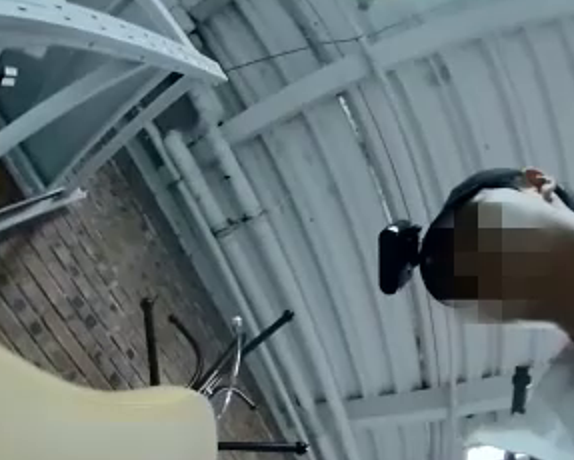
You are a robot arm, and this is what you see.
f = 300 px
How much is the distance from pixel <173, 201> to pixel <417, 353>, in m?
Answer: Approximately 1.750 m.
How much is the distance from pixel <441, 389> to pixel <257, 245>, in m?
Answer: Approximately 1.568 m.
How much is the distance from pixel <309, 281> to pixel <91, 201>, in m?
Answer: Approximately 1.286 m.
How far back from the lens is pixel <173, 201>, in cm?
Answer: Approximately 158.9 cm.
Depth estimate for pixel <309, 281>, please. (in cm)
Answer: Approximately 186.8 cm.
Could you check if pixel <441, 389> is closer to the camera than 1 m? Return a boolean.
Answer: False
